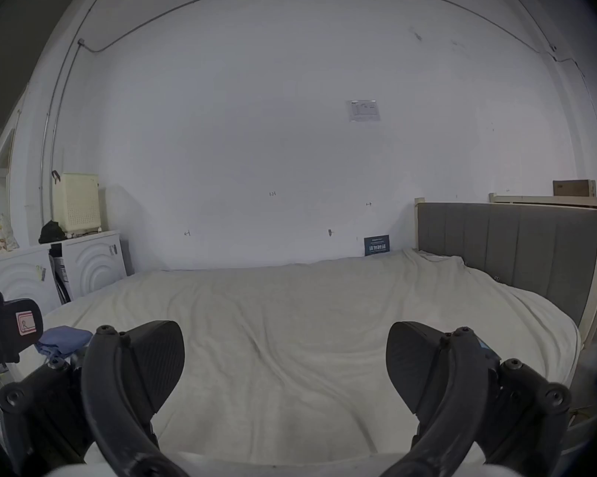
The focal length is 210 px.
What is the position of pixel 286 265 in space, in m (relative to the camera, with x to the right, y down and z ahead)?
(-0.070, 0.167, 1.283)

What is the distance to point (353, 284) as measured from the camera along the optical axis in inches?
34.84

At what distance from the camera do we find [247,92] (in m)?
1.199

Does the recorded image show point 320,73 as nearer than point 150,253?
Yes

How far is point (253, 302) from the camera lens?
2.602ft

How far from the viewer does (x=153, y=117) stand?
1.216 metres

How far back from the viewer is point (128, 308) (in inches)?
27.36

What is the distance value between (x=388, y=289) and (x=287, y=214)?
781 mm

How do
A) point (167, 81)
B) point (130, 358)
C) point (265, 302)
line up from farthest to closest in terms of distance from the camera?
point (167, 81) > point (265, 302) > point (130, 358)

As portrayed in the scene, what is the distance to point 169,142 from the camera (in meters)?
1.254

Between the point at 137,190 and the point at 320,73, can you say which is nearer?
the point at 320,73

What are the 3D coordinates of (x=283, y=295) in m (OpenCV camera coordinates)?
(-0.059, 0.234, 0.851)

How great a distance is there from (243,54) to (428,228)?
1762 millimetres

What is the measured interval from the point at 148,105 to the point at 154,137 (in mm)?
337

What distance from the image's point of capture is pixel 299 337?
55.8 cm

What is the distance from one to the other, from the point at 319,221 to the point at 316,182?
0.821ft

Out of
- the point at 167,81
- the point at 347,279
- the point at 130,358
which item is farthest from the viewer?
the point at 167,81

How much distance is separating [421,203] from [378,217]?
0.299m

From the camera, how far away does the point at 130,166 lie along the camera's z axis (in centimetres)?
128.2

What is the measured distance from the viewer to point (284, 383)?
0.391 m

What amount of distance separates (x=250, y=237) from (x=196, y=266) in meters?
0.459

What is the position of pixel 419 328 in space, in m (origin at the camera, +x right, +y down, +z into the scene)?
(0.056, 0.042, 0.082)
